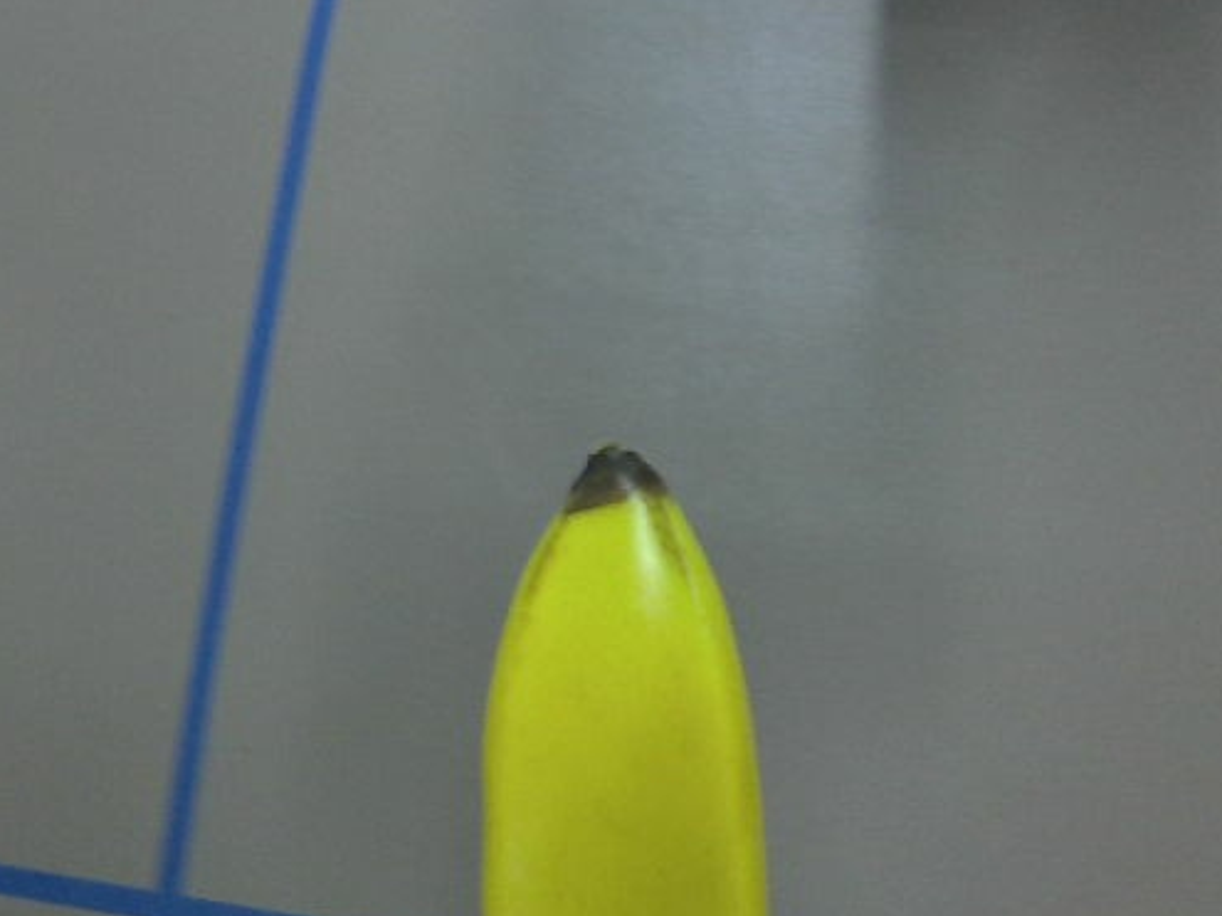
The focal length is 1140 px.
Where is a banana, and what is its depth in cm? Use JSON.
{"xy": [623, 813], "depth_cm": 13.0}
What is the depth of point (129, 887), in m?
0.441
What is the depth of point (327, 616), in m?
0.451
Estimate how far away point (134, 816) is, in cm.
44.8
